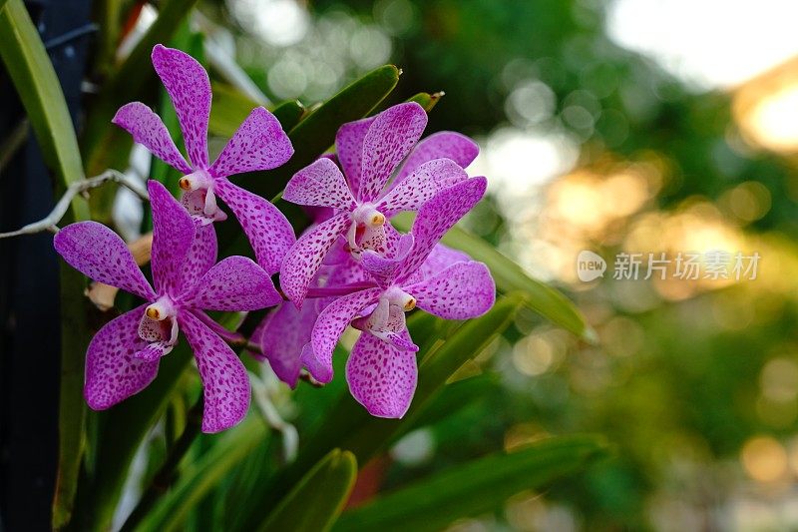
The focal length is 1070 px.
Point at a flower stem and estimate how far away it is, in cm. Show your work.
Location: (167, 468)
Opposite edges: (128, 531), (201, 396)
Span in pixels = √((201 − 128)² + (531 − 396)²) = 153 px
True span ≈ 4.4 cm
Distance from the camera = focal length × true span / span in pixels = 1070 × 4.4 / 153 = 30.8 cm
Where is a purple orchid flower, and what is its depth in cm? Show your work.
Location: (168, 308)
Opposite edges: (96, 223), (229, 426)
Span in pixels = √((229 − 96)² + (426 − 223)²) = 243 px
True span ≈ 5.9 cm
Distance from the camera = focal length × true span / span in pixels = 1070 × 5.9 / 243 = 26.0 cm
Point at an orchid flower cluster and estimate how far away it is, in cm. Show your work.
Location: (305, 266)
Opposite edges: (66, 261), (482, 195)
Span in pixels = √((482 − 66)² + (261 − 195)²) = 421 px
True span ≈ 10.3 cm
Distance from the camera = focal length × true span / span in pixels = 1070 × 10.3 / 421 = 26.2 cm
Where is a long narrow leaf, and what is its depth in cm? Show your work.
Location: (429, 382)
Opposite edges: (247, 526), (523, 298)
Span in pixels = √((523 − 247)² + (526 − 298)²) = 358 px
True span ≈ 10.8 cm
Distance from the camera = focal length × true span / span in pixels = 1070 × 10.8 / 358 = 32.3 cm
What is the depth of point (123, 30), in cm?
39.0
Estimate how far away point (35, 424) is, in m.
0.323
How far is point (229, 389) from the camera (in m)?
0.261
